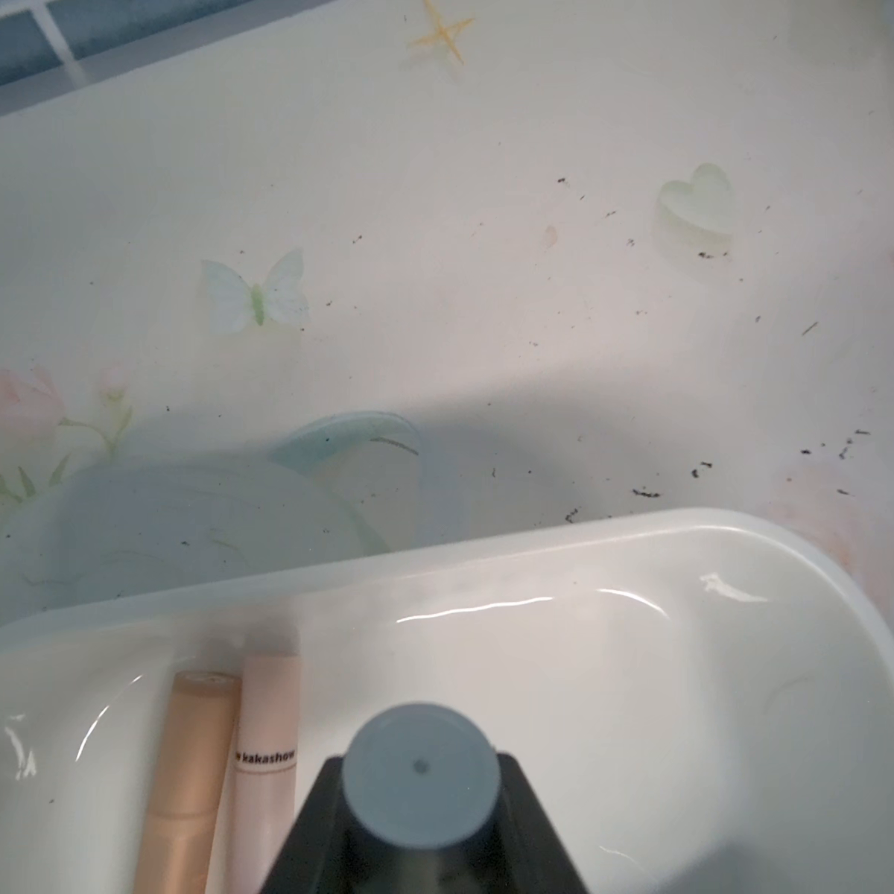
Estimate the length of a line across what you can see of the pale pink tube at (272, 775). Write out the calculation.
True size: about 1.8 cm
Edges: (234, 773), (295, 777)
Size in the image = sqrt((295 - 234)^2 + (777 - 773)^2) = 61 px
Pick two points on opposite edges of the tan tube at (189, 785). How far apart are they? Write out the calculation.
True size: about 2.0 cm
Edges: (153, 779), (220, 791)
Size in the image = sqrt((220 - 153)^2 + (791 - 779)^2) = 68 px
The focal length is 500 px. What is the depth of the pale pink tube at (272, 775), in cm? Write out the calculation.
Depth = focal length * true size / size in the image = 500 * 1.8 / 61 = 14.8 cm
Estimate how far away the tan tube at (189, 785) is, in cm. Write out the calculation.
Depth = focal length * true size / size in the image = 500 * 2.0 / 68 = 14.7 cm
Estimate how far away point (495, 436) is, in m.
0.195
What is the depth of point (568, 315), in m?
0.208
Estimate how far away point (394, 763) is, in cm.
7.5
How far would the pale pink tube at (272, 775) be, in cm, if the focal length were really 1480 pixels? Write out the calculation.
Depth = focal length * true size / size in the image = 1480 * 1.8 / 61 = 43.7 cm
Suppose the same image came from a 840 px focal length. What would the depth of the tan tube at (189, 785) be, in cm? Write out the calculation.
Depth = focal length * true size / size in the image = 840 * 2.0 / 68 = 24.7 cm
